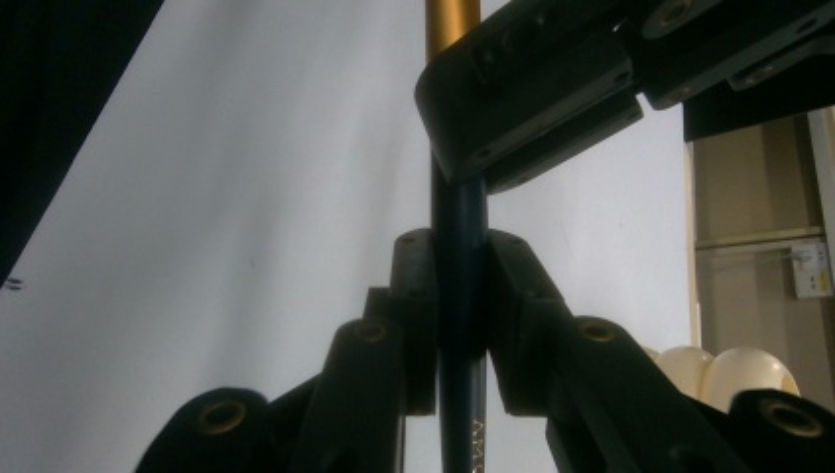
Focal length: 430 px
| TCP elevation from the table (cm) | 6.9 |
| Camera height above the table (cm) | 14.7 |
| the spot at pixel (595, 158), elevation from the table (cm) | 0.0 |
